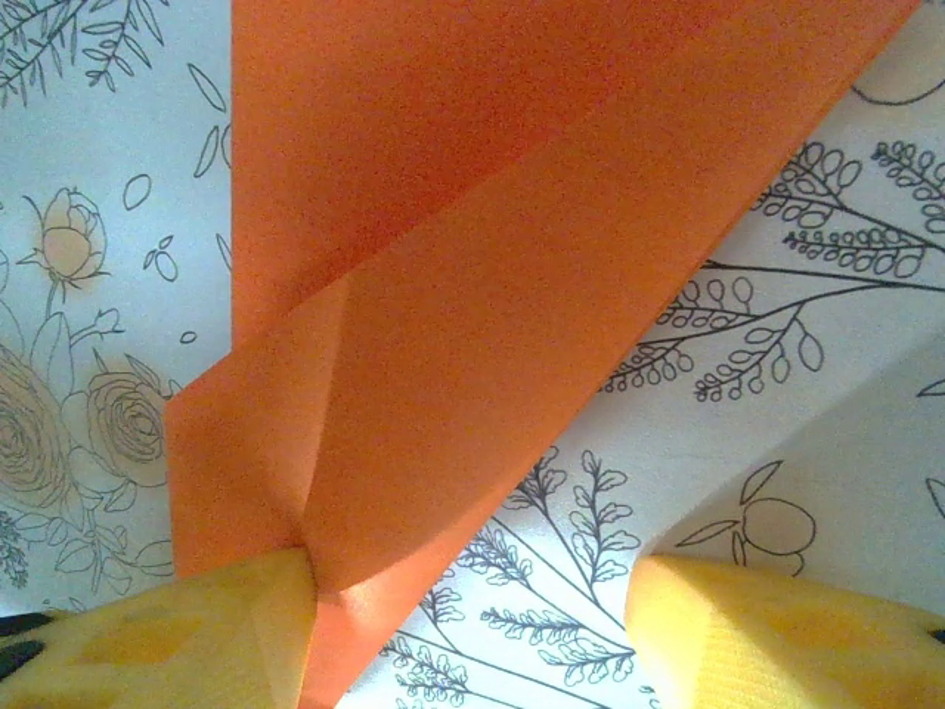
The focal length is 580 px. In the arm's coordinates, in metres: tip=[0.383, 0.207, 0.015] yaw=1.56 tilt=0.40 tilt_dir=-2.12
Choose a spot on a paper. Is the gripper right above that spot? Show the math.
Paper: pixel (488, 266)
Spot straight below the gripper: (493, 557)
Error right in the picture ≈ 0.002 m
Error up in the picture ≈ 0.050 m
Picture right, in the arm's axes = (cos(yaw), sin(yaw)) = (cos(1.56), sin(1.56)) = (0.011, 1.000)
Picture up, in the arm's axes = (-sin(yaw), cos(yaw)) = (-1.000, 0.011)
Move = error right × picture right + error up × picture up = 0.002 × (0.011, 1.000) + 0.050 × (-1.000, 0.011) = (-0.050, 0.003) m
Goal = tip + move = (0.383, 0.207) + (-0.050, 0.003) = (0.333, 0.210) m
Length of the move = √((-0.050)² + 0.003²) = 0.050 m
Lined up (within 0.02 m)? 0.050 ≥ 0.02, so no
